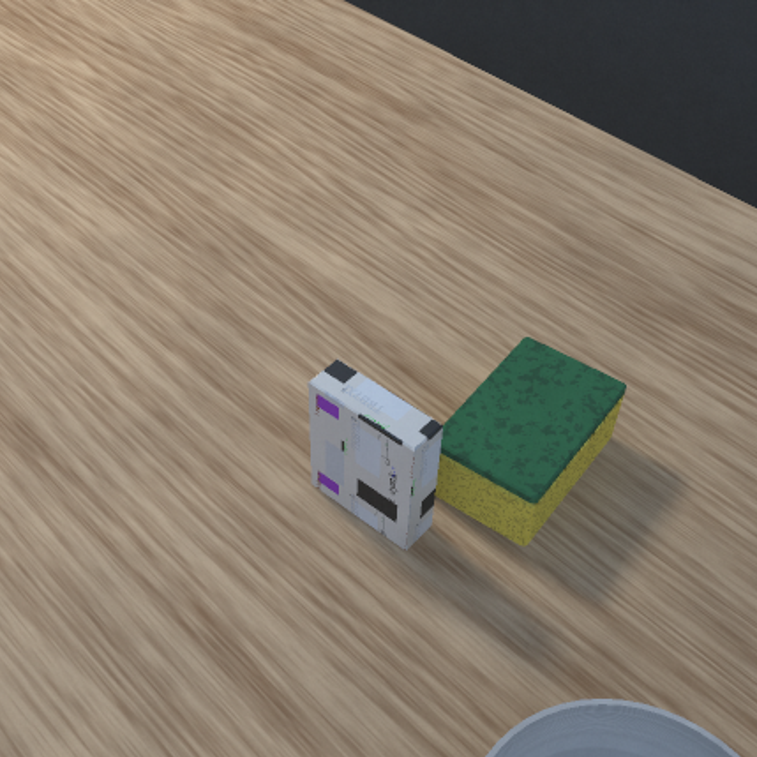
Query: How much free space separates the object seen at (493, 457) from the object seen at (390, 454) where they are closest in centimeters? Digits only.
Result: 1.4
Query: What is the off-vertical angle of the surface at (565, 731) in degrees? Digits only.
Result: 19
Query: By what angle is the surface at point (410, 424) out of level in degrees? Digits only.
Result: 0
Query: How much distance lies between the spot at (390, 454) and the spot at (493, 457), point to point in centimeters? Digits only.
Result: 5.4
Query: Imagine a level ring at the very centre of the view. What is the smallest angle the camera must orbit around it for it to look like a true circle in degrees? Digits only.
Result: 44
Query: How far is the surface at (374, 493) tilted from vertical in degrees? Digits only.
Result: 0
